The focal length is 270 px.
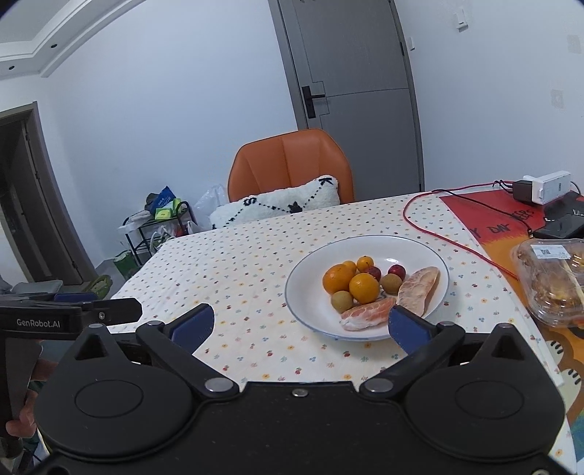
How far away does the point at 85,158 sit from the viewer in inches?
75.27

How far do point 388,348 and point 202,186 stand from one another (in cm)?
206.2

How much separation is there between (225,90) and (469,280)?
6.383 feet

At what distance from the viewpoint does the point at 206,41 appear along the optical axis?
1.507m

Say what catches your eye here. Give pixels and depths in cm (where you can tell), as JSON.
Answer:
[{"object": "red cable", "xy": [438, 235]}, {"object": "clear plastic food box", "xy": [551, 280]}, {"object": "white plate", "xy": [412, 249], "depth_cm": 36.7}]

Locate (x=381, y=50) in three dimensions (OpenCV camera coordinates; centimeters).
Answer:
(57.5, -132.9, 150.6)

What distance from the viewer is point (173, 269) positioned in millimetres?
544

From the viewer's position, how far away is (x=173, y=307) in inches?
16.41

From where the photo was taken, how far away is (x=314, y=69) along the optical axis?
1.611 metres

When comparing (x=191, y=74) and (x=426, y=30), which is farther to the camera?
(x=191, y=74)

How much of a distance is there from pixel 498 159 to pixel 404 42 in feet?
3.910

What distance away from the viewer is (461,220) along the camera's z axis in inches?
18.42

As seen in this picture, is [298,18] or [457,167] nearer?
[457,167]

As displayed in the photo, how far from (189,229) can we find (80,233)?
1.453 meters

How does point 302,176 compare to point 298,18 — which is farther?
point 298,18

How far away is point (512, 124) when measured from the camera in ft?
2.371

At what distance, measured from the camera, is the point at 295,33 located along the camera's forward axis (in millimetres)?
1483

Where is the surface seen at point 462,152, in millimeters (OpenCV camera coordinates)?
(868, -475, 1215)
